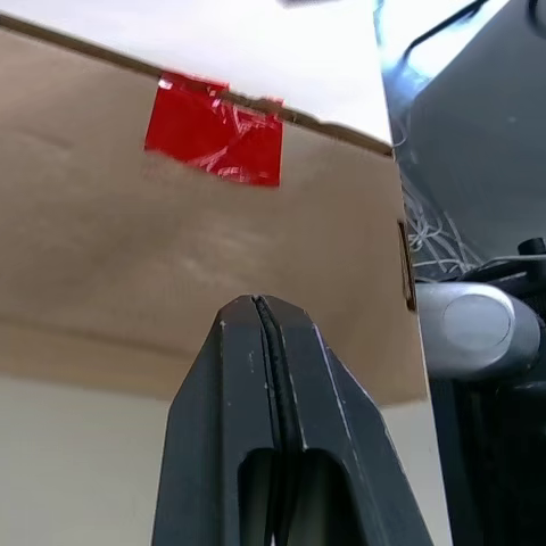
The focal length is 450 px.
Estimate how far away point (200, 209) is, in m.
0.115
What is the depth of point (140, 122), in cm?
11.9
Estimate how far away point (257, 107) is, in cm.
13.3
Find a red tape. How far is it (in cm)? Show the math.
Position in the image: (213, 130)
Opposite edges: (152, 113), (281, 146)
Span in the image = sqrt((281 - 152)**2 + (146 - 113)**2) = 133 px
Actual span ~ 3.7 cm
Depth = focal length * actual span / span in the image = 450 * 3.7 / 133 = 12.5 cm
